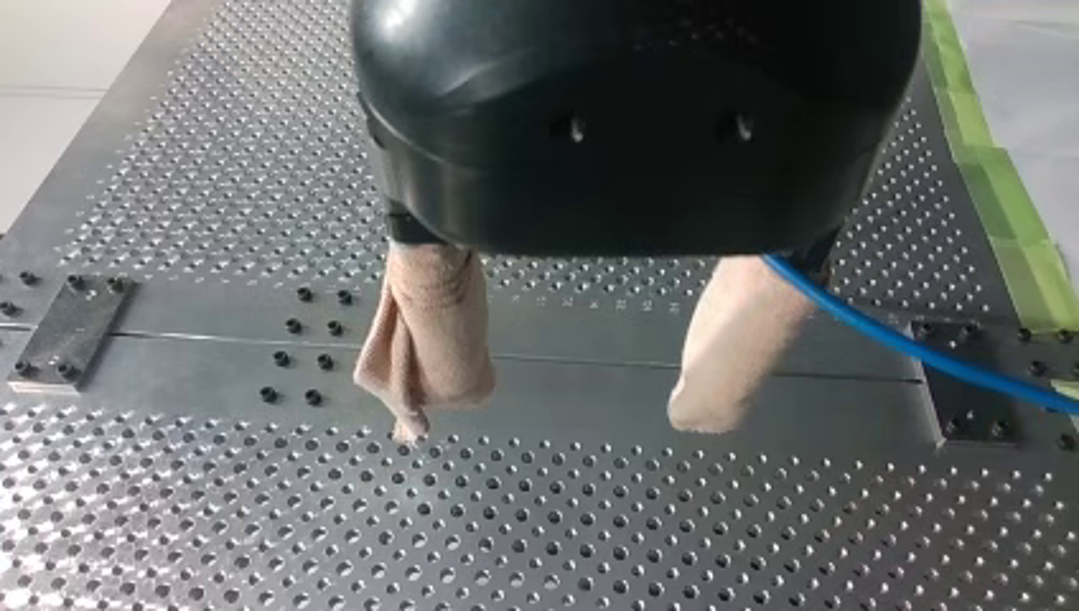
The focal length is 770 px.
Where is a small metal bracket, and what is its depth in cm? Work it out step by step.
Location: (54, 362)
Edge pixels: (41, 390), (106, 278)
Size in the image = √((106 - 41)² + (390 - 278)²) = 129 px
Real size ≈ 9.8 cm
Distance = focal length · real size / size in the image = 770 · 9.8 / 129 = 58.5 cm
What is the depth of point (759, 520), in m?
0.47
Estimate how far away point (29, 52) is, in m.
1.75
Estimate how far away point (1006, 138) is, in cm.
70.6
